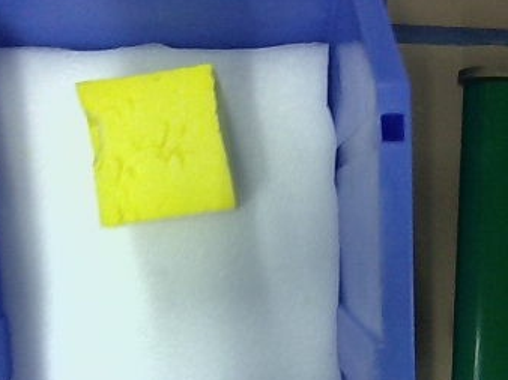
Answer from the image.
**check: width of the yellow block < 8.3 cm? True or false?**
true

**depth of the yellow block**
Roughly 29 cm.

